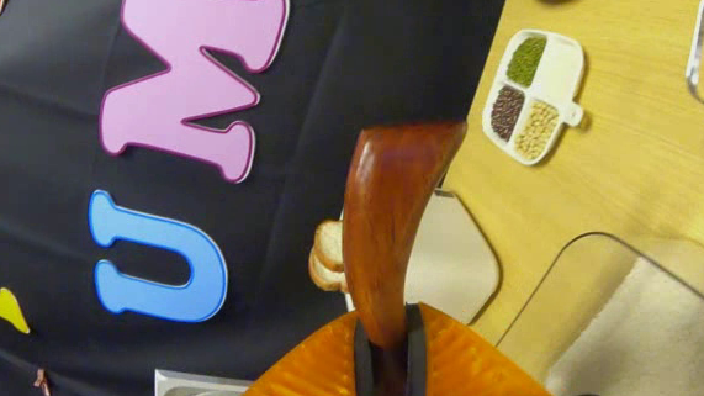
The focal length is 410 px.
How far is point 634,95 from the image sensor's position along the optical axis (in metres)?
0.278

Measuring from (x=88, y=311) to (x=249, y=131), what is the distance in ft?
2.068

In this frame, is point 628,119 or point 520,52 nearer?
point 628,119

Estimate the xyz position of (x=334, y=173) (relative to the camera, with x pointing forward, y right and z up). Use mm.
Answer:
(738, -32, 51)

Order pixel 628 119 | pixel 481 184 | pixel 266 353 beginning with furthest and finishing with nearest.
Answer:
pixel 266 353 > pixel 481 184 > pixel 628 119

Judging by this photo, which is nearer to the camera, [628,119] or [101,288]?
[628,119]

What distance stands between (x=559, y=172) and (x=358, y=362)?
1.169 ft

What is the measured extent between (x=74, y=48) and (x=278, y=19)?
0.414m

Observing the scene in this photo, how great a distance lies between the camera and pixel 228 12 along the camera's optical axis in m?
0.583

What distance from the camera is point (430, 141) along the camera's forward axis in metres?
0.095

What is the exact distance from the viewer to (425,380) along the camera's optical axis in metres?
0.095

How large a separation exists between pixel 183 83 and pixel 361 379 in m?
0.671

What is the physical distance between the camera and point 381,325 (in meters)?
0.115

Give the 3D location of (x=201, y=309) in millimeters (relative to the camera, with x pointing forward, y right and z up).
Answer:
(792, -326, -284)

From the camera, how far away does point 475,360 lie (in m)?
0.103

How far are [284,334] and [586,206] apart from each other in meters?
0.719

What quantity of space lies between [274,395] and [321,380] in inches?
0.56

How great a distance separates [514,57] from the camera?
459mm

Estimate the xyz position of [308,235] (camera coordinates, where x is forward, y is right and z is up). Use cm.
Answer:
(78.7, -8.6, -8.5)

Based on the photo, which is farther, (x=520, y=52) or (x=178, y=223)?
(x=178, y=223)

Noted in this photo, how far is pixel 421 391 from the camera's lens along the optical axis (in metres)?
0.090

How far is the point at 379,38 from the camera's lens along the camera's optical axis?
633 millimetres

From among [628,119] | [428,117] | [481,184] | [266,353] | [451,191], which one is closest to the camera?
[628,119]
